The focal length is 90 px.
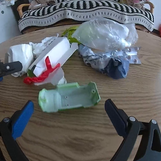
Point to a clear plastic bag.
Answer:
(102,35)

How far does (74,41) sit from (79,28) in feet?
0.110

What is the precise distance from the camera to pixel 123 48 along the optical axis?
16.0 cm

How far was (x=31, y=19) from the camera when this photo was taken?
2.270 feet

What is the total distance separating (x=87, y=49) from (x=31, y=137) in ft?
0.591

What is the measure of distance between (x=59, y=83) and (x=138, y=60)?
0.606 ft

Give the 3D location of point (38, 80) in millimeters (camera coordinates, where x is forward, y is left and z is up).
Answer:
(133, 68, -1)

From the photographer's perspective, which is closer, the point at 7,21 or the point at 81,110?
the point at 81,110

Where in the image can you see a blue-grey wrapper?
[112, 65]

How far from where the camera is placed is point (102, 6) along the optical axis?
2.003 ft

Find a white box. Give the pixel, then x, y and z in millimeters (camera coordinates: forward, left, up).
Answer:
[53,57], at (147, 47, 41)

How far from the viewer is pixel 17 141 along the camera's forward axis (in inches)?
3.63

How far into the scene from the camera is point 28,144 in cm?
9.2

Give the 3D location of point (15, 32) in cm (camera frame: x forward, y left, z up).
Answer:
(108.0, 111.8, 86.2)

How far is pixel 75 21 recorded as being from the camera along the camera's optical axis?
2.412ft

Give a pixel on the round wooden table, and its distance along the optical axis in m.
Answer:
(134, 97), 0.130 m

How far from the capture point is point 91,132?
0.349ft

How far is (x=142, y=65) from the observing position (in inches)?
6.63

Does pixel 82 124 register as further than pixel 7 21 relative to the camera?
No

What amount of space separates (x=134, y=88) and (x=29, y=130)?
0.189 meters

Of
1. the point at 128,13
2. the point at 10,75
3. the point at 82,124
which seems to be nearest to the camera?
the point at 82,124

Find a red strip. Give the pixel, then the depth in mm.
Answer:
(46, 72), 137 mm

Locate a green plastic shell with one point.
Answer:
(69, 99)
